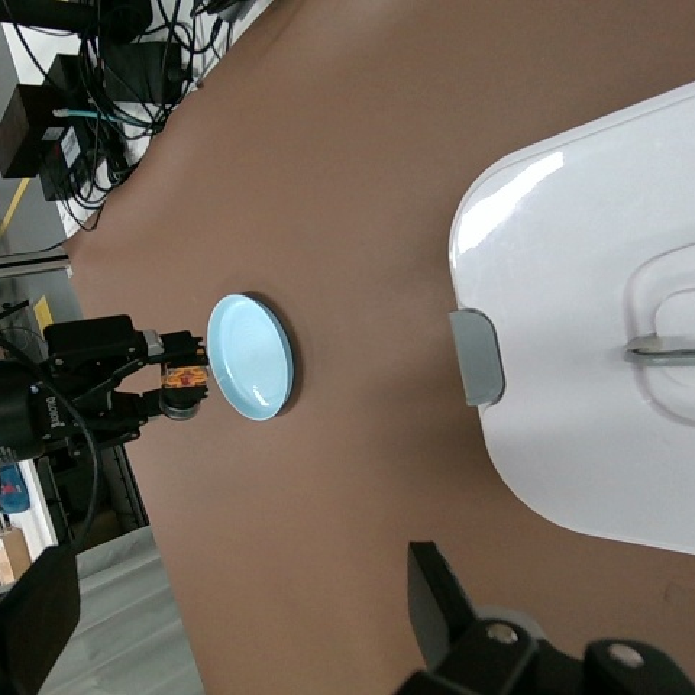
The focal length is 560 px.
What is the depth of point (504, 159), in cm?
33.1
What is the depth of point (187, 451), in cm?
105.7
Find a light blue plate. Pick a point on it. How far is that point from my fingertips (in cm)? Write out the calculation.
Where the fingertips would meet: at (243, 553), depth ≈ 16.4 cm
Light blue plate: at (249, 346), depth ≈ 81.8 cm
Ahead = object depth − fingertip depth = 81.8 − 16.4 = 65.4 cm
Right of the fingertips ≈ -3.3 cm
Down from the fingertips ≈ -6.4 cm
Straight-line distance = √(ahead² + right² + down²) = √(65.4² + (-3.3)² + (-6.4)²) = 65.8 cm
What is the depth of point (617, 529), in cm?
33.0
